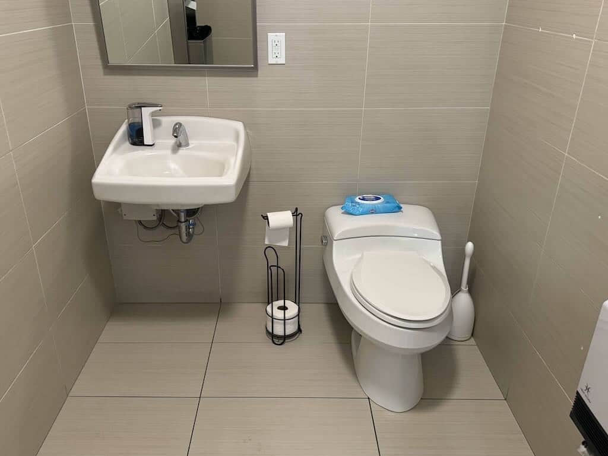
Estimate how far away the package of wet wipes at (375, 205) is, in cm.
191.8
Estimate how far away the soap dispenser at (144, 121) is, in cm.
179.1
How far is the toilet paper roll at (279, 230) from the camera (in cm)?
183.5
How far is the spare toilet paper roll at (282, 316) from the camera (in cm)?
202.7
